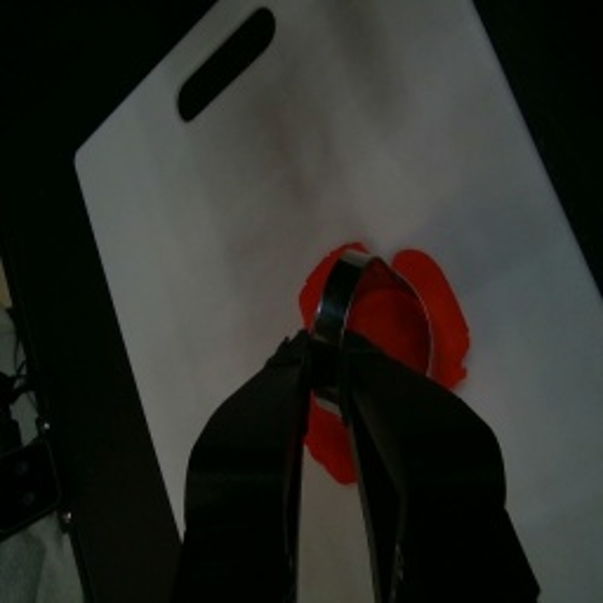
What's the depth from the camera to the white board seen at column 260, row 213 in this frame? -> 0.238 meters, roughly.
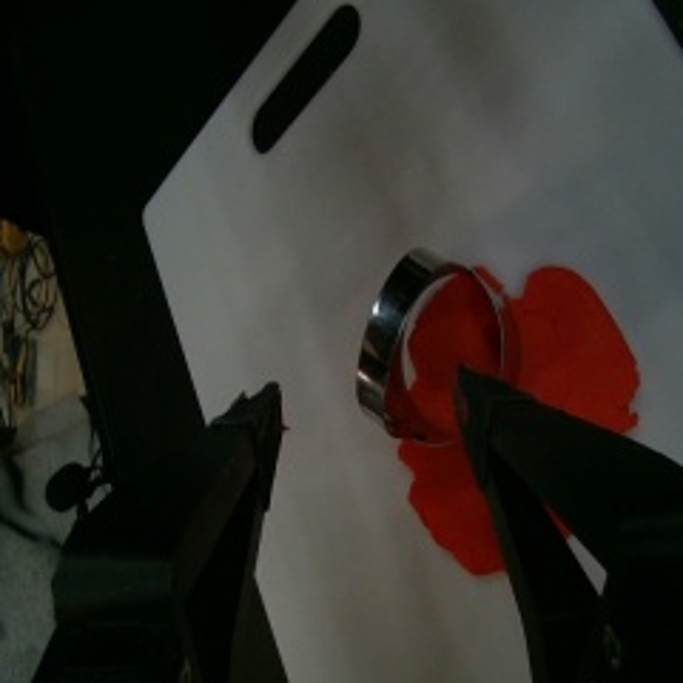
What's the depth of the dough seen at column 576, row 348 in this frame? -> 0.181 meters, roughly.
